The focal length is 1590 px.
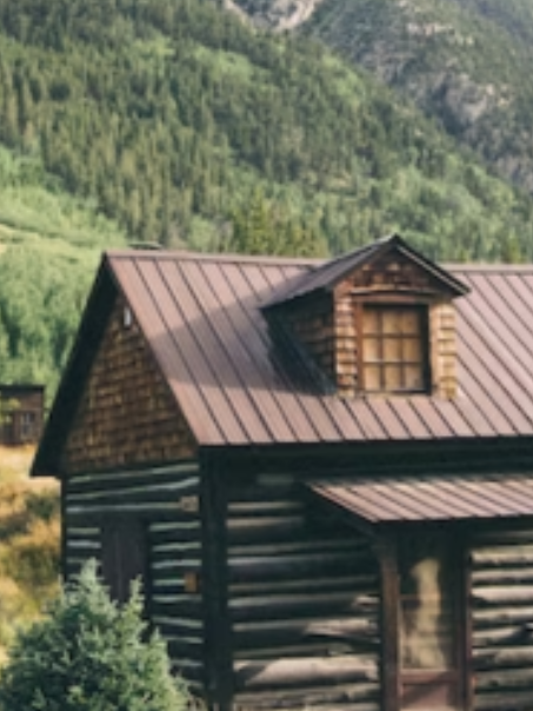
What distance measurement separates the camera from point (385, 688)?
16679 millimetres

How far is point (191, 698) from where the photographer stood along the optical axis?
17.5 metres

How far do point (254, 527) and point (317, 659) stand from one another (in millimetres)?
1729

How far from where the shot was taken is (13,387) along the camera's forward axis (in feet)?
215

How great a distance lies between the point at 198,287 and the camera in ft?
69.2

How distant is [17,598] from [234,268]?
10.4 m

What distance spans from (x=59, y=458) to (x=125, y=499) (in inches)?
117

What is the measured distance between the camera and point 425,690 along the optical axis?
1902cm

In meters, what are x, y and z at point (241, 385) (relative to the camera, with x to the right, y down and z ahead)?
(-0.30, 0.36, 19.25)

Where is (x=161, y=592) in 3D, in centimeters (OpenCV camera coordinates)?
(-131, 296, 1988)

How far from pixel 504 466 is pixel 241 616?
4.03m

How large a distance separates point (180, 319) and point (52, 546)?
15270 millimetres

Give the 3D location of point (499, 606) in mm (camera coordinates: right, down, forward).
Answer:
(2861, 3086, 19512)

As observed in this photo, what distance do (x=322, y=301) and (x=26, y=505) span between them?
20.3m

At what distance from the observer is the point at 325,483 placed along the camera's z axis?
61.7ft

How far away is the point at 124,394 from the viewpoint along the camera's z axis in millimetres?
21293

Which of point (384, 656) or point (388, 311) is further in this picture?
point (388, 311)

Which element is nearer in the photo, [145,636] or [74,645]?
[74,645]

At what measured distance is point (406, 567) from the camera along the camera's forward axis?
1907 cm

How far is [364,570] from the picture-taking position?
1901 centimetres

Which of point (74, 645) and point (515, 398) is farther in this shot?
point (515, 398)
